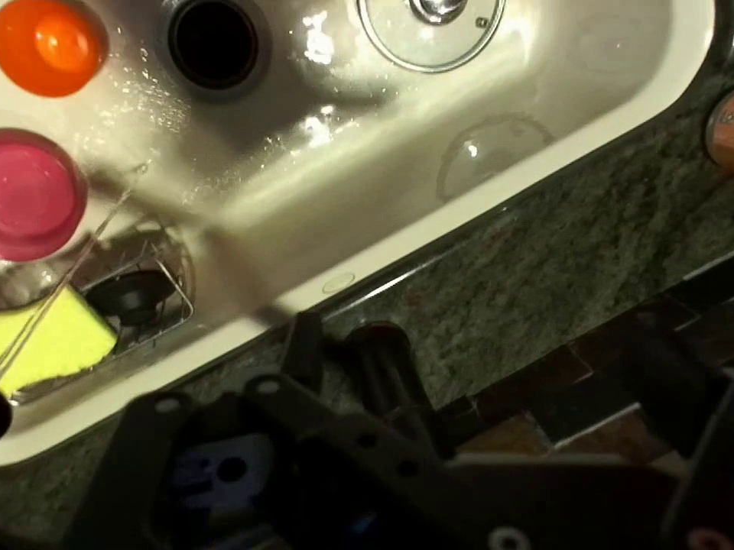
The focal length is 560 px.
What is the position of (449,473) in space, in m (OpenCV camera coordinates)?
(0.012, 0.030, 0.084)

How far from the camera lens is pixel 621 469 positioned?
0.10 metres

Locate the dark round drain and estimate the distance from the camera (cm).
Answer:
[214, 46], 56.1 cm

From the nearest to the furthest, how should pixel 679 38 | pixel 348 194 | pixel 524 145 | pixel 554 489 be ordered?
pixel 554 489
pixel 679 38
pixel 524 145
pixel 348 194

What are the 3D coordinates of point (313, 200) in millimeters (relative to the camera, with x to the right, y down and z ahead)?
(-57, -80, 603)

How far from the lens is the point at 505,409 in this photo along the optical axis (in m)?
0.47

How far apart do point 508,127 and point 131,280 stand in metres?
0.42

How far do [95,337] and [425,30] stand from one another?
1.423ft

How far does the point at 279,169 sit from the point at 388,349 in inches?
10.88

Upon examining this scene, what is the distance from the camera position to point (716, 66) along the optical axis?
428 mm

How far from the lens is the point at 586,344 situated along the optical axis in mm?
488

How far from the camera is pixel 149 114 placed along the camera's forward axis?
0.57 metres

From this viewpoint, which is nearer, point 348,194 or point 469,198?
point 469,198

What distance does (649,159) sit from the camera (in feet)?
1.46

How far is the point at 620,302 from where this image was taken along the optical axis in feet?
1.62

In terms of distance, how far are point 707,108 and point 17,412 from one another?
625 millimetres

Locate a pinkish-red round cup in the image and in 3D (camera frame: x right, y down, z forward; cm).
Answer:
[10,195], at (-35.8, -8.0, 56.4)

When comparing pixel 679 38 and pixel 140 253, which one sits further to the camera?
pixel 140 253

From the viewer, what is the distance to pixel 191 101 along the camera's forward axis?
0.57 meters
